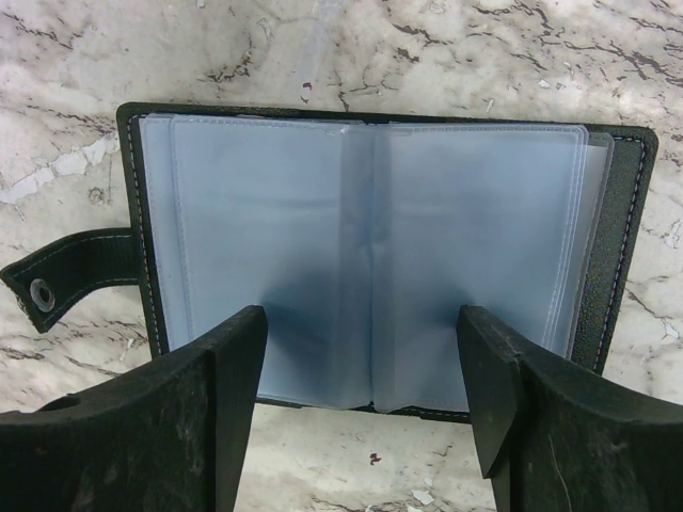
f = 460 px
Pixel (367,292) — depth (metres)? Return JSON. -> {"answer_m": 0.149}
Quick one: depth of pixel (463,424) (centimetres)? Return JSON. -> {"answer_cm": 16.5}
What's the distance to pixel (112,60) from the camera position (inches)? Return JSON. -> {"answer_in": 6.0}
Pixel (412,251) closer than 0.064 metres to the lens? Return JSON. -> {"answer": false}
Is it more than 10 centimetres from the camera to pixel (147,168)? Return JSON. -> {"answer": true}
